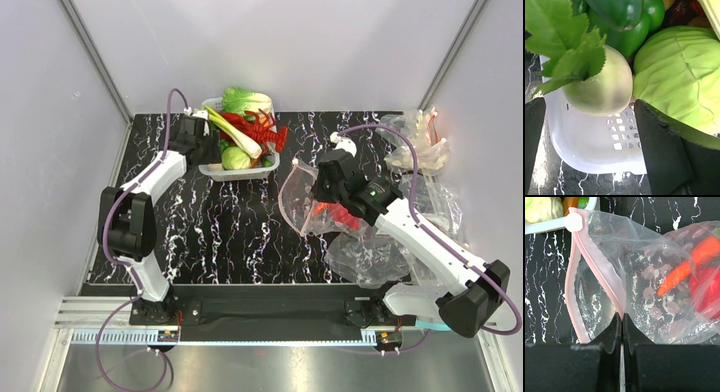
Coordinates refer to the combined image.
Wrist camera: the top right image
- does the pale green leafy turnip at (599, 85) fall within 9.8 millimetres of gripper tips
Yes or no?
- no
